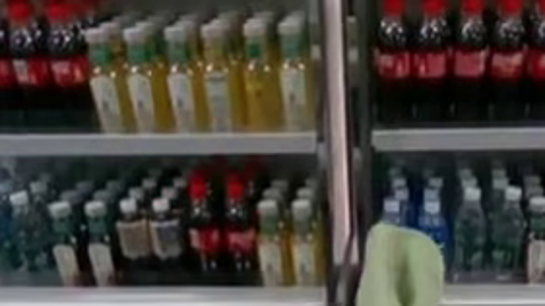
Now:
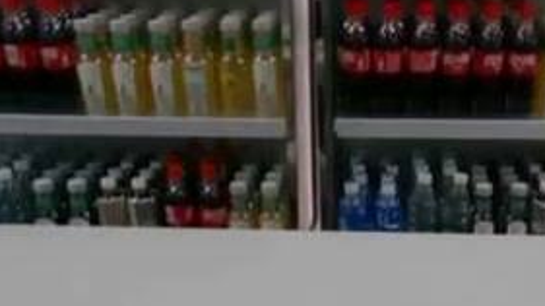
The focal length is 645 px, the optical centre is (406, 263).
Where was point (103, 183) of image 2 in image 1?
[123, 205]
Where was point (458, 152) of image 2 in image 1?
[509, 162]
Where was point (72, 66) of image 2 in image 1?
[85, 81]
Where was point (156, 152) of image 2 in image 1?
[180, 167]
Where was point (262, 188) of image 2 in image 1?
[293, 208]
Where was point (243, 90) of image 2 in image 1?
[270, 100]
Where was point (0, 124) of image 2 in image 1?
[14, 146]
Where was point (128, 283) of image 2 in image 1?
out of view
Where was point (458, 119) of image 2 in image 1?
[510, 127]
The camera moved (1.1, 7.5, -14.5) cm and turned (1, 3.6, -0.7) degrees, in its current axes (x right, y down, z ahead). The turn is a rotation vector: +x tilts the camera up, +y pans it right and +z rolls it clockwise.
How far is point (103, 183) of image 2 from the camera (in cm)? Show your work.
Same point in image 1: (123, 205)
Lens distortion: small
Corrected for the turn = (123, 205) rotated by (-1, -3.6, 0.7) degrees = (74, 211)
Disparity in x = 74 − 103 = -29 px
Pixels from centre = 74 − 406 = -332 px
Depth = (focal length × move right − pixels from centre × move ahead) / disparity = (645 × 1.1 − (-332) × (-14.5)) / (-29) = (709.5 − 4814) / (-29) = -4104.5 / (-29) = 141.5 cm
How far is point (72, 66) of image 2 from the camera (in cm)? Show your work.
Same point in image 1: (85, 81)
Lens distortion: small
Corrected for the turn = (85, 81) rotated by (-1, -3.6, 0.7) degrees = (37, 83)
Disparity in x = 37 − 72 = -35 px
Pixels from centre = 37 − 406 = -369 px
Depth = (focal length × move right − pixels from centre × move ahead) / disparity = (645 × 1.1 − (-369) × (-14.5)) / (-35) = (709.5 − 5350.5) / (-35) = -4641 / (-35) = 132.6 cm
